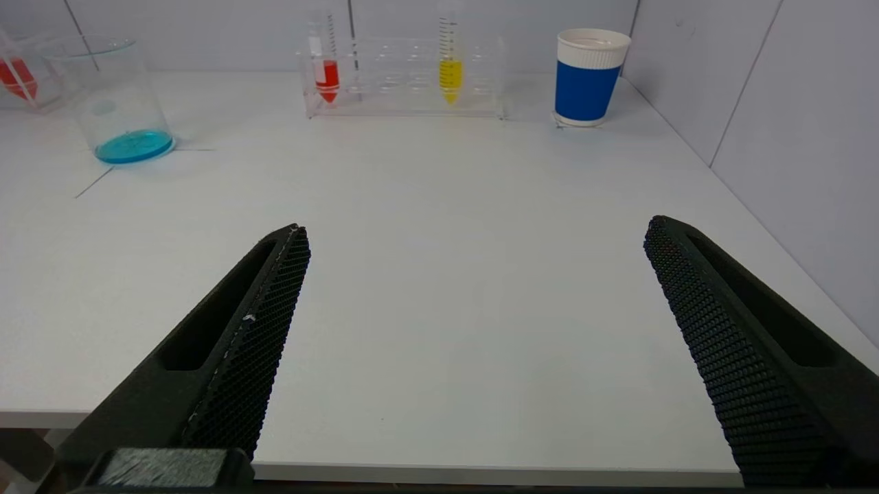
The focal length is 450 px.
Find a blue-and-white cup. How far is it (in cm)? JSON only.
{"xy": [593, 49], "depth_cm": 45.5}
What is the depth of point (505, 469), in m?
0.211
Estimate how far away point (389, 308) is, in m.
0.294
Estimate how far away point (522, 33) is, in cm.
63.8
